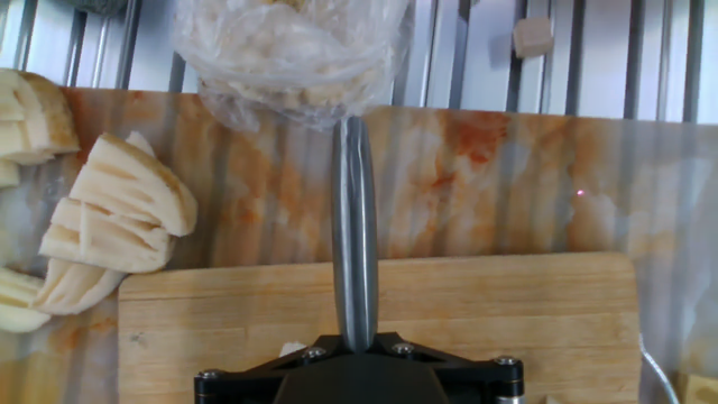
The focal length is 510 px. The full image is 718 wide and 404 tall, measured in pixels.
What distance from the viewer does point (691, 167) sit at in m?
0.347

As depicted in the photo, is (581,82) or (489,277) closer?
(489,277)

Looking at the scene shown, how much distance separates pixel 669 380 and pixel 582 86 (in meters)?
0.205

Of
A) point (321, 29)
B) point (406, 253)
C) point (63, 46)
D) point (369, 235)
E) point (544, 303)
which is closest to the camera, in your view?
point (369, 235)

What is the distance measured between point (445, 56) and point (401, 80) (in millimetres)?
36

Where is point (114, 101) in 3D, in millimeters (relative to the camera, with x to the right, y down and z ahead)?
(-181, -78, 370)

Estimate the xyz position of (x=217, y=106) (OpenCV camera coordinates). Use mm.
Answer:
(-101, -71, 352)

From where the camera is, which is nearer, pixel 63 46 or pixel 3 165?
pixel 3 165

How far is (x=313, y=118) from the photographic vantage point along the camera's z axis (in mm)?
358

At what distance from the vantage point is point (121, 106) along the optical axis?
37.0cm

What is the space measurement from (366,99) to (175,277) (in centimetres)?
17.7

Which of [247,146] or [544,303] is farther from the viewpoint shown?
[247,146]

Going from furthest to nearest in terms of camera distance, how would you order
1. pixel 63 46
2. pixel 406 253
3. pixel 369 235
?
pixel 63 46 → pixel 406 253 → pixel 369 235

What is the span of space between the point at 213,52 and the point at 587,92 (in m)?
0.253

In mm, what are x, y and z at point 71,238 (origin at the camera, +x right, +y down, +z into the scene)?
(-177, 18, 309)

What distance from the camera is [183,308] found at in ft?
1.106

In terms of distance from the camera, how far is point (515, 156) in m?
0.353

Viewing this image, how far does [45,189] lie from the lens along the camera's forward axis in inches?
14.44

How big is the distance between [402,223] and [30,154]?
0.855 ft

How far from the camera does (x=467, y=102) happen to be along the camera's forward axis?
0.360 m

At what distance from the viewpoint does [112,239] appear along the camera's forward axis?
0.319m

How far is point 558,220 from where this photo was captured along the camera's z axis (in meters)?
0.348

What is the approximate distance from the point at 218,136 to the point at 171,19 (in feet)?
0.316
